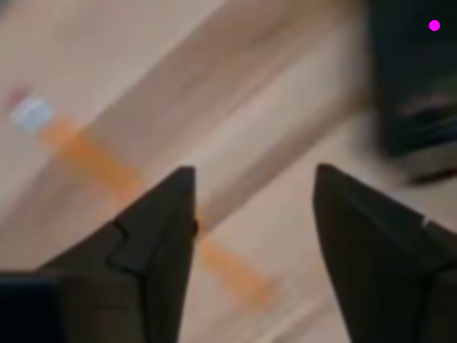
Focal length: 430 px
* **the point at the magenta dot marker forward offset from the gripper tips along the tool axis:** 108 millimetres
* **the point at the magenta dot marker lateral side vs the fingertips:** right
